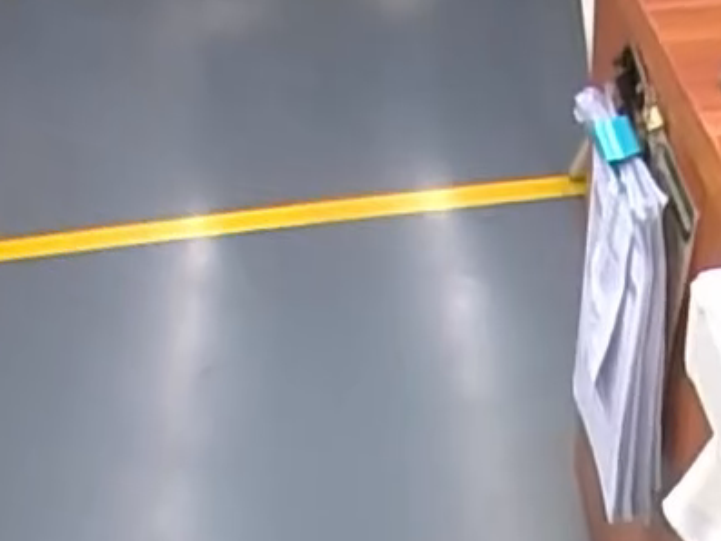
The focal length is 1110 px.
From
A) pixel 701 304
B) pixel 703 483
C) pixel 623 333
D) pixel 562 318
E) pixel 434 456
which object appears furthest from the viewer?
pixel 434 456

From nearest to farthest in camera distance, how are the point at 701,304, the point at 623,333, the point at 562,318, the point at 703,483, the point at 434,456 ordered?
the point at 701,304 → the point at 703,483 → the point at 623,333 → the point at 562,318 → the point at 434,456

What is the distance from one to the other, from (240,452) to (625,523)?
129.6cm

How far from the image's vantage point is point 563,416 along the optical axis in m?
1.773

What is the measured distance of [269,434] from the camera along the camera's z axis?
2.055 metres

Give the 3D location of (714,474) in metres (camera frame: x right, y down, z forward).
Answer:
(0.176, 0.102, 0.544)

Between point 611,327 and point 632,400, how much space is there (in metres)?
0.059

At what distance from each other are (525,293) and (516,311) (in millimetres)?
35

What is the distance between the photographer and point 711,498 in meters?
0.552

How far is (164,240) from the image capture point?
1912 millimetres

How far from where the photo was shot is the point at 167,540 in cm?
216.1

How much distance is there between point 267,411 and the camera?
6.691 feet

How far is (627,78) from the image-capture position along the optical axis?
2.772 feet

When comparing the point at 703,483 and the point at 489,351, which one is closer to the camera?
the point at 703,483

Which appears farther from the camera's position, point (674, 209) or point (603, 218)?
point (603, 218)

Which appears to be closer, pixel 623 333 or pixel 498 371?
pixel 623 333

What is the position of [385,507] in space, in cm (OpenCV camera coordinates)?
(4.5, 42.3, 196.1)

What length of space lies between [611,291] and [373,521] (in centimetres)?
121.3

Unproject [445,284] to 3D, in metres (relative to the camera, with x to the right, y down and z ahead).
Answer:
(0.137, 0.023, 1.779)

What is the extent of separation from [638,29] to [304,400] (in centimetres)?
128.7

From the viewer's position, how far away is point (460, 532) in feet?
6.259

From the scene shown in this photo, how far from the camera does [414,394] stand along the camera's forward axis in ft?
6.256

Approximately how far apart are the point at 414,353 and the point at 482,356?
0.122m
